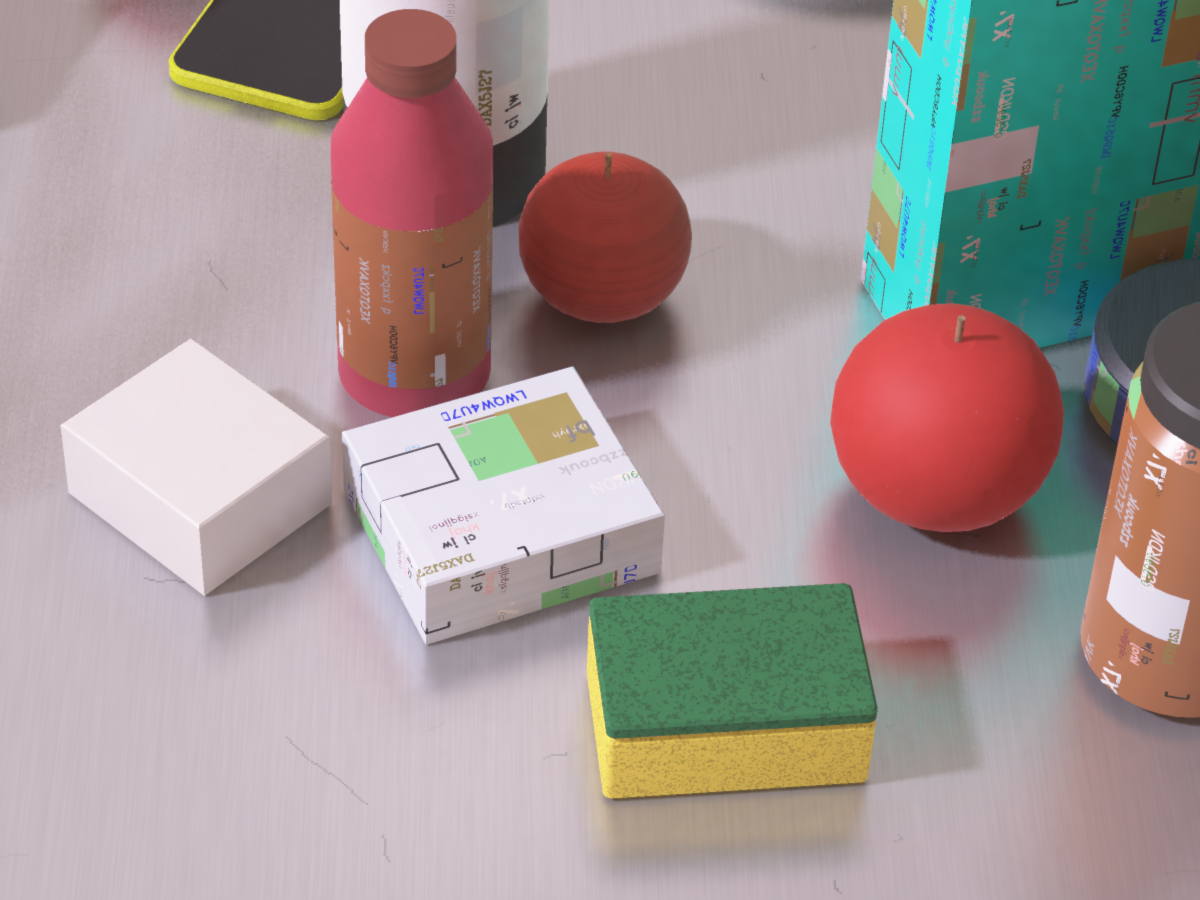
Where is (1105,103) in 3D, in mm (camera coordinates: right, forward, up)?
(171, 1126, 117)

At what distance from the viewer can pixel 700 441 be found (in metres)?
1.17

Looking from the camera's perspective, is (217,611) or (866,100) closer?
(217,611)

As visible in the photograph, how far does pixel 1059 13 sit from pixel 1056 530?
178mm

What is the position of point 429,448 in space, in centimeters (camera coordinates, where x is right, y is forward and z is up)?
(-5.7, 111.7, 0.1)

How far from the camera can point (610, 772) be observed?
1.04 meters

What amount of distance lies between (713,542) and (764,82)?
24.8 centimetres

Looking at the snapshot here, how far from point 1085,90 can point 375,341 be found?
0.839 feet

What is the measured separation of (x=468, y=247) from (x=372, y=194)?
0.04m

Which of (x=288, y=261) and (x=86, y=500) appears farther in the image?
(x=288, y=261)

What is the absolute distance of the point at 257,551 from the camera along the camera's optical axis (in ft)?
3.67

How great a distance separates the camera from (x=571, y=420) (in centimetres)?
112.9

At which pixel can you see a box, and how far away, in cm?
[197, 465], 110.2 cm

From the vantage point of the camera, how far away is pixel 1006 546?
44.68 inches

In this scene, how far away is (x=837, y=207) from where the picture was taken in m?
1.25

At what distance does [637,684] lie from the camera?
1.04 meters

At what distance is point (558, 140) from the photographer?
1.28m

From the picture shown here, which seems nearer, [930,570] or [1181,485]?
[1181,485]
